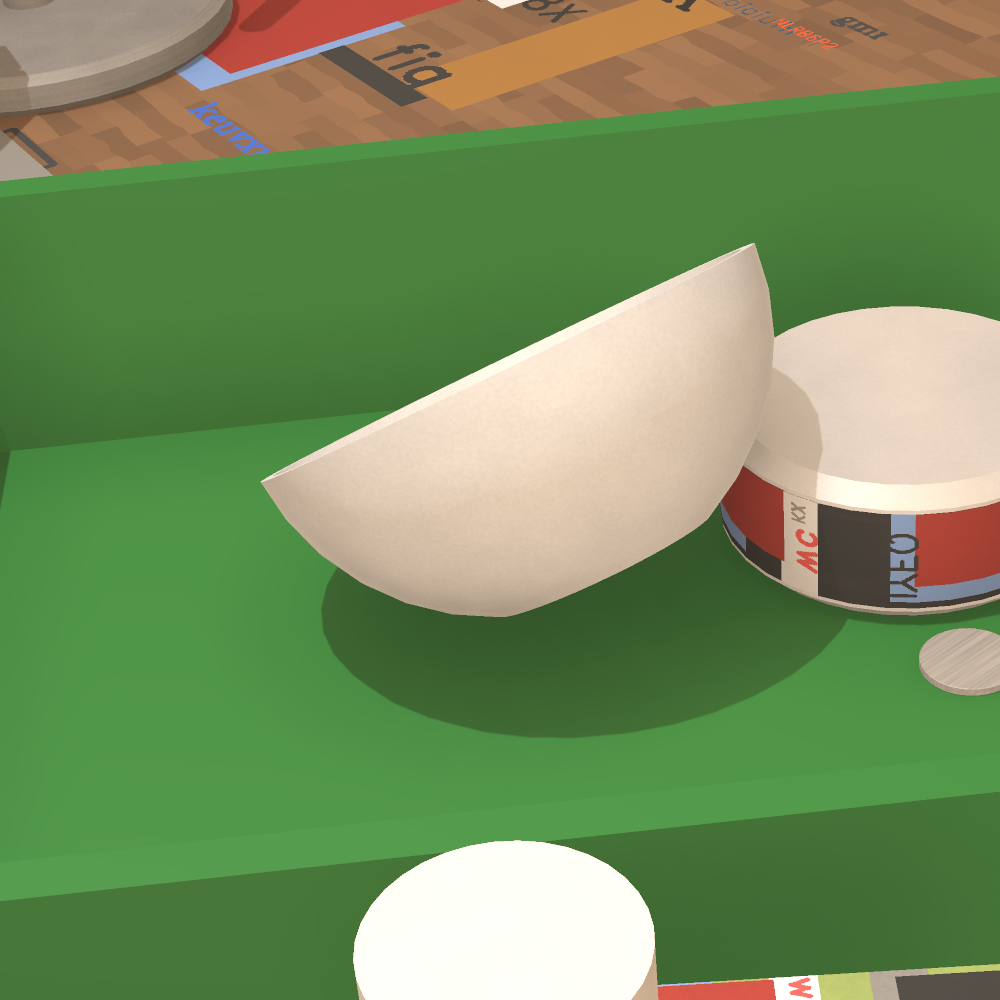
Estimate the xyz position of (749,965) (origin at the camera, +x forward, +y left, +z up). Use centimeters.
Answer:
(39.8, -4.1, -7.7)

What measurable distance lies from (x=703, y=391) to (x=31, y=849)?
0.166 m

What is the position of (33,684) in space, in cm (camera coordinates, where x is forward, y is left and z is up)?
(54.3, 10.5, -4.1)

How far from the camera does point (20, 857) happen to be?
0.495 m

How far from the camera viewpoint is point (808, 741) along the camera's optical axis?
506 millimetres

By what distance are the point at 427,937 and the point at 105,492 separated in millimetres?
379

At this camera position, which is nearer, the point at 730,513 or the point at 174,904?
the point at 174,904

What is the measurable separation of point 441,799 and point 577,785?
1.11 inches

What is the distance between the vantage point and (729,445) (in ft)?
1.635

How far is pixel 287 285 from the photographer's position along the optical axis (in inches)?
23.85

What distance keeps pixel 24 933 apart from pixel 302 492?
137 mm

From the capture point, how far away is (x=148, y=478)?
61.1 cm

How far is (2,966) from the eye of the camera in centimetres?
38.7

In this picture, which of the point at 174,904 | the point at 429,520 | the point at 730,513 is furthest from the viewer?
the point at 730,513

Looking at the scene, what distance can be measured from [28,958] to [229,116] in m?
0.455

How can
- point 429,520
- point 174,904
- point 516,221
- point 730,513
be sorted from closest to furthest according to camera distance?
point 174,904
point 429,520
point 730,513
point 516,221

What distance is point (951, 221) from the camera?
1.999 ft

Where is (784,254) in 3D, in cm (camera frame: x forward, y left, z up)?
(61.1, -7.2, 6.2)

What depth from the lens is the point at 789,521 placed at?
533 millimetres

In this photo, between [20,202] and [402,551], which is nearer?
[402,551]

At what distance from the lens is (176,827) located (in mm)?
499

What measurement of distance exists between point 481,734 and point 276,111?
0.337 m
